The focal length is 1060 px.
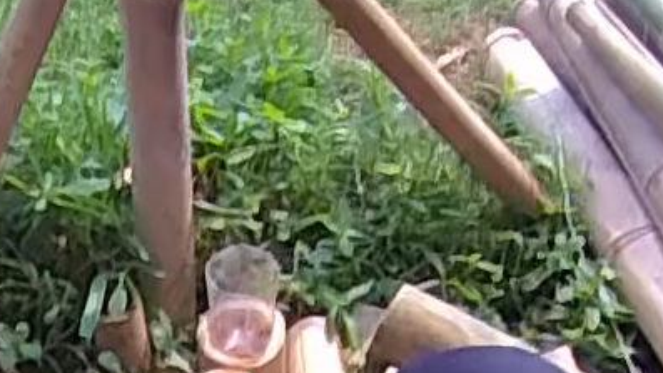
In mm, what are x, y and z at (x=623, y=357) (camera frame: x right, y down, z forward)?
(272, 158, 987)

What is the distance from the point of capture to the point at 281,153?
113.8cm

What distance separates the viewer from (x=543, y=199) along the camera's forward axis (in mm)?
1079

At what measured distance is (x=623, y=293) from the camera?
1013 mm

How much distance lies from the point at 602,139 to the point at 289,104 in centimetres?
34.2

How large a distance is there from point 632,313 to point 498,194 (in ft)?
0.588

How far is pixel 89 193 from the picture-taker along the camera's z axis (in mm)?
1005

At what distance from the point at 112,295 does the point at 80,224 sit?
0.331 ft

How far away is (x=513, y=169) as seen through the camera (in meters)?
1.088

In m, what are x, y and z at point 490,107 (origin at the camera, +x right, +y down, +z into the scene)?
(0.170, -0.084, 1.129)

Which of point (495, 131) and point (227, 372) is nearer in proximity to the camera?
point (227, 372)

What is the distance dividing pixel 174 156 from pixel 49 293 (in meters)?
0.179

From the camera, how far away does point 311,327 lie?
99.4 cm

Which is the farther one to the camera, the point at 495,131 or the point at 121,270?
the point at 495,131

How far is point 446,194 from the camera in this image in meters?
1.095

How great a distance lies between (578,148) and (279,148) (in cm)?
31.7

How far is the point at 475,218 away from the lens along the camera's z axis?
3.615 ft

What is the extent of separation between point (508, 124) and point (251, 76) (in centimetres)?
30.0

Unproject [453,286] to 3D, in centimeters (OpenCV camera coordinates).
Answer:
(12.0, 9.9, 104.5)

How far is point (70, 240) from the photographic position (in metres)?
1.086
